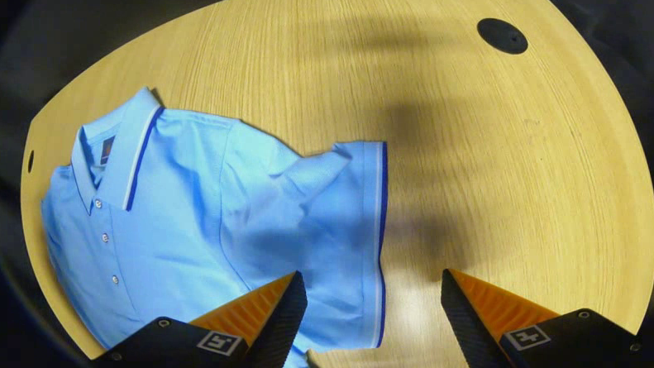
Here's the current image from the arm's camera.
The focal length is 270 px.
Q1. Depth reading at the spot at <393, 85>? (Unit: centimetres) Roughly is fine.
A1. 18 cm

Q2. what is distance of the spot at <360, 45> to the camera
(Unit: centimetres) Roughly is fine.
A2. 19 cm

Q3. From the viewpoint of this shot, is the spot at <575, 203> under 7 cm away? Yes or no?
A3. no

